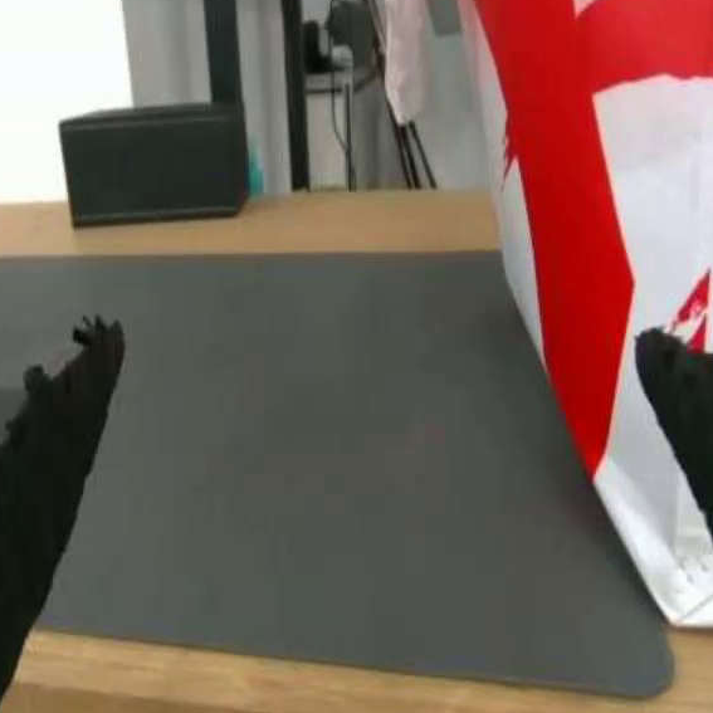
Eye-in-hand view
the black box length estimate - 8.4 inches.
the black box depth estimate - 28.3 inches.
